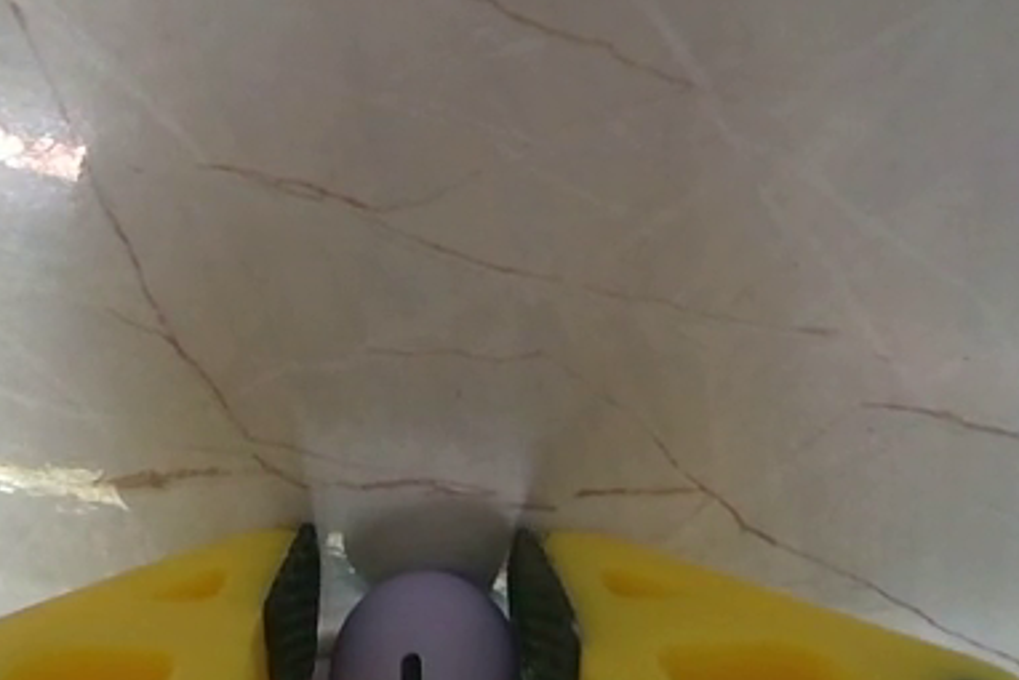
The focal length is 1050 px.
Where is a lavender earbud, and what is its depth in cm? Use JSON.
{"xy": [422, 660], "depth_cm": 8.5}
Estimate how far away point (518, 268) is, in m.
0.076
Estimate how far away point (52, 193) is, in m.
0.074
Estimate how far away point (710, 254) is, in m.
0.075
